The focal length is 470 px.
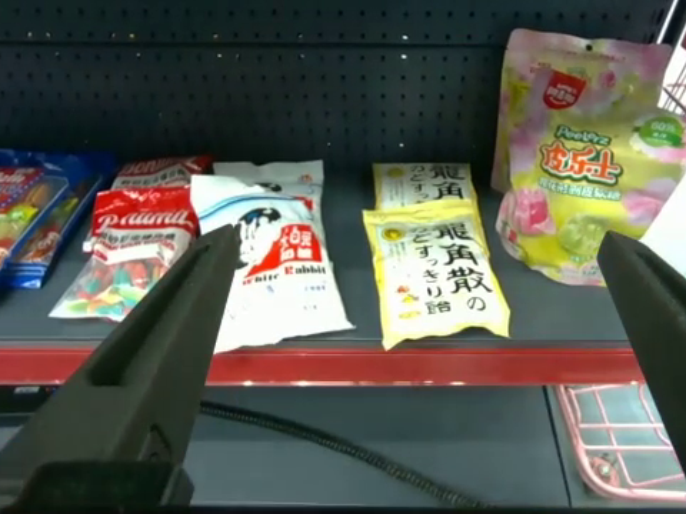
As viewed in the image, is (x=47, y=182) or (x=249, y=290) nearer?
(x=249, y=290)

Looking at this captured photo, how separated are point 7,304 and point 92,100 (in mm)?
259

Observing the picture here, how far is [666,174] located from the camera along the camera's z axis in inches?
14.82

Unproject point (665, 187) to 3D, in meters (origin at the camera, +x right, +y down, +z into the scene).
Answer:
(0.278, -0.060, 0.384)

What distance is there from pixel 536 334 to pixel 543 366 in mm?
30

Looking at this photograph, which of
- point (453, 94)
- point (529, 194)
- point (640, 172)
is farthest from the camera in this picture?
point (453, 94)

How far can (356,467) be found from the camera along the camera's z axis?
0.716 m

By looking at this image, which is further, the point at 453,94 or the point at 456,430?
the point at 456,430

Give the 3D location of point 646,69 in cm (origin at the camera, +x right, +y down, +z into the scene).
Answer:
(31.5, -19.5, 46.4)

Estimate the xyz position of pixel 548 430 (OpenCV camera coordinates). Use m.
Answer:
(0.332, 0.282, 0.731)

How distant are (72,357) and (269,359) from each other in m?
0.191

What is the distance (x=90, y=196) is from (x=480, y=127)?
1.617 feet

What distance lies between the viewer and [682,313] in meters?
0.087

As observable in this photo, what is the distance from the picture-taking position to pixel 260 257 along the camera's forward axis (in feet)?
1.554

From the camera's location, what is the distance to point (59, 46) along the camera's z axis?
0.564 metres

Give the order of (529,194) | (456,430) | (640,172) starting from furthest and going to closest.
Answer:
(456,430) → (529,194) → (640,172)

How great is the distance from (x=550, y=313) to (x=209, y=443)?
1.859 feet

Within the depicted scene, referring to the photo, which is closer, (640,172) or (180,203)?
(640,172)

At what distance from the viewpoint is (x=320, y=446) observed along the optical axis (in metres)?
0.738

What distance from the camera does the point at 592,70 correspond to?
0.476 m

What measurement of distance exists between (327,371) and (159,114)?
1.288 feet

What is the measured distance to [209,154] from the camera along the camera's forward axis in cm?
64.1

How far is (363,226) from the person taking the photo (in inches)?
22.08
